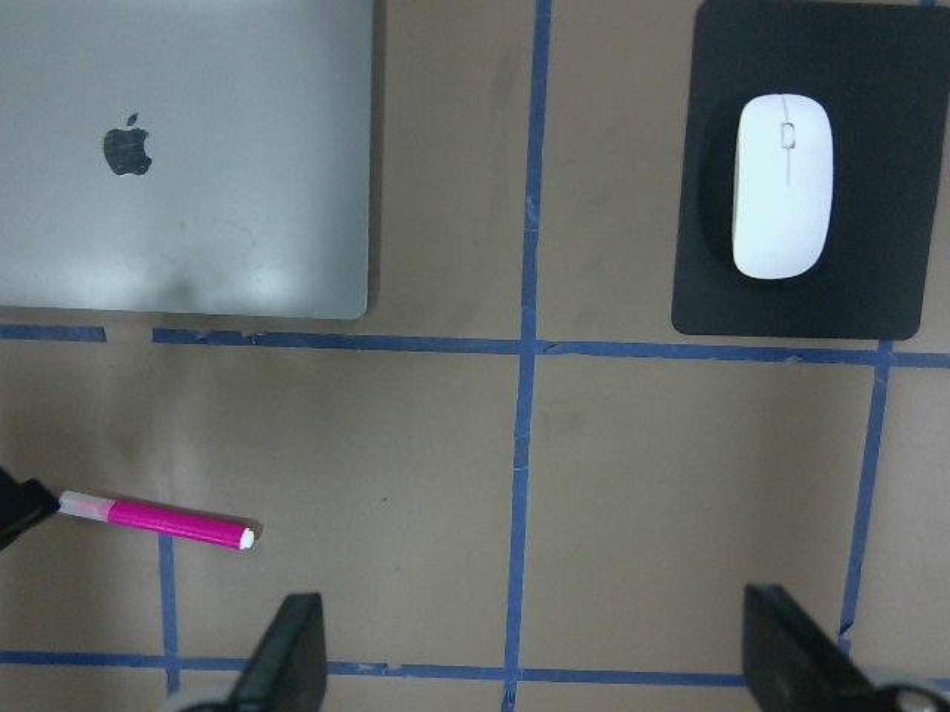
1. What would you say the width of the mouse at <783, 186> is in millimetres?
59
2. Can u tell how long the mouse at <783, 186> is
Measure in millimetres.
111
